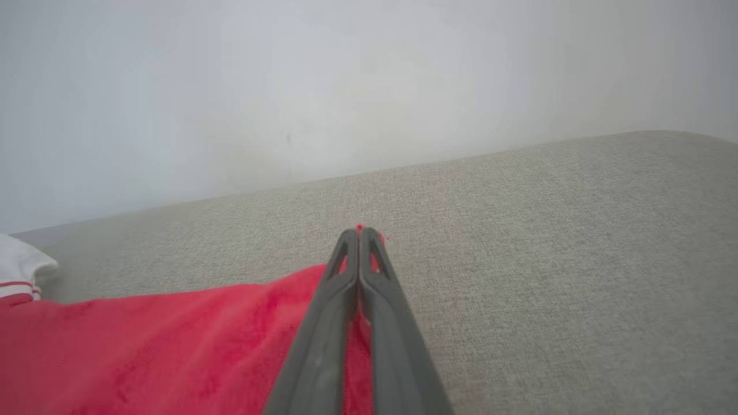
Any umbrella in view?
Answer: No.
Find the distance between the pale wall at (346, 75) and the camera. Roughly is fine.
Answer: The pale wall at (346, 75) sits about 369 millimetres away.
